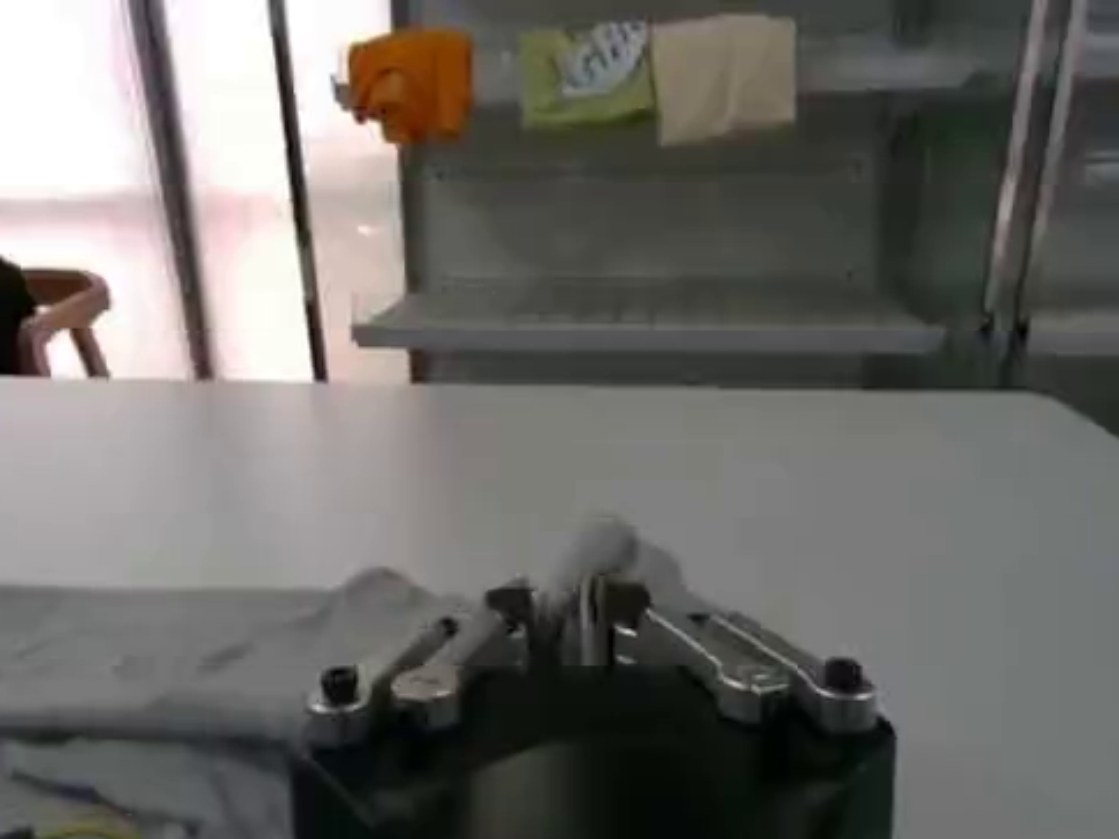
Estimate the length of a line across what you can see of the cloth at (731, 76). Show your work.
Actual size: about 18.8 cm
Opposite edges: (654, 84), (795, 71)
Size in pixels = sqrt((795 - 654)^2 + (84 - 71)^2) = 142 px
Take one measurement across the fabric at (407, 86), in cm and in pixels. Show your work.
Actual size: about 18.0 cm
Opposite edges: (352, 86), (470, 86)
Size in pixels = 470 - 352 = 118 px
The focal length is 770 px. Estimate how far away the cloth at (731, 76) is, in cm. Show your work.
Depth = focal length * actual size / size in pixels = 770 * 18.8 / 142 = 101.9 cm
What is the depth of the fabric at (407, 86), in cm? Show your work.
Depth = focal length * actual size / size in pixels = 770 * 18.0 / 118 = 117.5 cm
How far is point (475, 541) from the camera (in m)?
0.402
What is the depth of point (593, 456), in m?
0.509
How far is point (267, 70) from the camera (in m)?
1.728
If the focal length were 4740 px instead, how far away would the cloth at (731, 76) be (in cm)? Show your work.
Depth = focal length * actual size / size in pixels = 4740 * 18.8 / 142 = 627.5 cm
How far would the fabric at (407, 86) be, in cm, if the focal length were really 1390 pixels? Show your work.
Depth = focal length * actual size / size in pixels = 1390 * 18.0 / 118 = 212.0 cm
